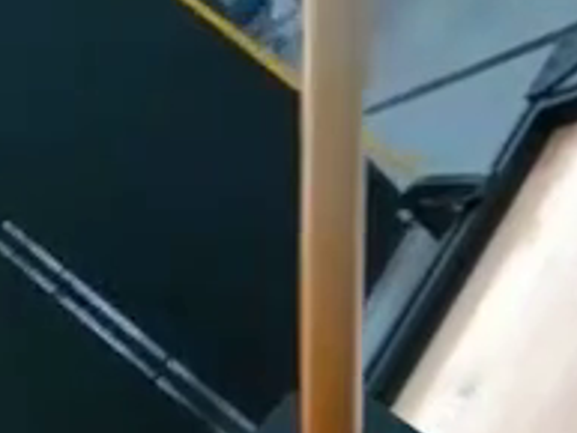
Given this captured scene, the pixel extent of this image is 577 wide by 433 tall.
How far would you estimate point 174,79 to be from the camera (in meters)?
2.397

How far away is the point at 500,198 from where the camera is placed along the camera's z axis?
2.147 ft

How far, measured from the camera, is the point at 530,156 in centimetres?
67.3

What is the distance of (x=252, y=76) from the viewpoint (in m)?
2.506

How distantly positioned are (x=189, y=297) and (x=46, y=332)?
36.1 centimetres

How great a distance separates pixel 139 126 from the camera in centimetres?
232.8

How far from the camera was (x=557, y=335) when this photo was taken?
0.511m

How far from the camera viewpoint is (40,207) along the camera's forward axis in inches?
85.54

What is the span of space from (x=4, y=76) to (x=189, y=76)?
46.4 cm

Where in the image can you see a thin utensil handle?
[330, 183]

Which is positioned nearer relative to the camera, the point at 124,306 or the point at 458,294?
the point at 458,294

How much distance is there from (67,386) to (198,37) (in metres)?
0.928

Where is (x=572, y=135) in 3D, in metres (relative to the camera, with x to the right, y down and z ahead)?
(0.187, -0.053, 0.658)

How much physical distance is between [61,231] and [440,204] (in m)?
1.626

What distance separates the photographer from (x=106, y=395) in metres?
2.170

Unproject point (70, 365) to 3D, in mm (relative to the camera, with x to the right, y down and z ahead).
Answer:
(-494, 337, 2143)

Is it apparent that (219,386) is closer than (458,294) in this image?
No
